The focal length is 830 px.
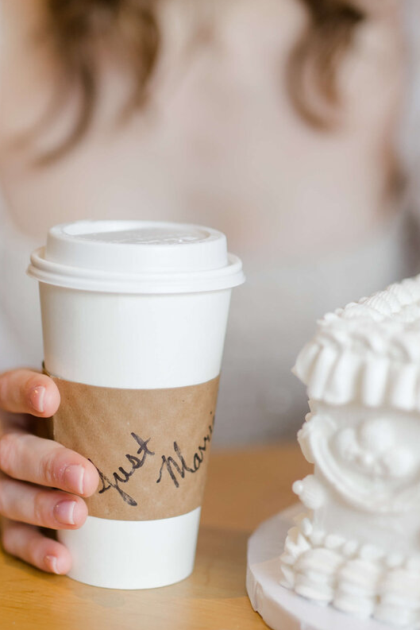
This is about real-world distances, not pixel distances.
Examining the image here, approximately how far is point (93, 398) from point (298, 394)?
753mm

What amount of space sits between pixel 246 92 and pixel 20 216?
0.37 metres

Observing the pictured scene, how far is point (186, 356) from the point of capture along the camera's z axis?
45cm

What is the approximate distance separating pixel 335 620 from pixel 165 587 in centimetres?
11

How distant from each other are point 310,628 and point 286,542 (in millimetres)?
55

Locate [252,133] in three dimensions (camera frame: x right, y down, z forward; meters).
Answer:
(0.06, -0.26, 1.18)

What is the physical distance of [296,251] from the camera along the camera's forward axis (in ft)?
3.79

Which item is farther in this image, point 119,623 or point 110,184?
point 110,184

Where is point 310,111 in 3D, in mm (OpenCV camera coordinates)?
(144, -293, 1178)

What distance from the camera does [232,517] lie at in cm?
60

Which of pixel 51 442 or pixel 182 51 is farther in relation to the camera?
pixel 182 51

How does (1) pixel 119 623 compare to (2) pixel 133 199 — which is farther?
(2) pixel 133 199

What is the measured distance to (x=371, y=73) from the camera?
1.21m

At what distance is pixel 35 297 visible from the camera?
3.66 ft

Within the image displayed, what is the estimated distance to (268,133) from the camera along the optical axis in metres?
1.18

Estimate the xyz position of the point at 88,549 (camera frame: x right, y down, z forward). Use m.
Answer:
(-0.07, 0.13, 0.47)

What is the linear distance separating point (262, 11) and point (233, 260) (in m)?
0.86

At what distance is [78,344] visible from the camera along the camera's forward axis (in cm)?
45

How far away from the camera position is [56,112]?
46.0 inches

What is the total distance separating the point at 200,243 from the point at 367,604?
0.65 feet

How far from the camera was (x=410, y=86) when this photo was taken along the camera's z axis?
1178 mm
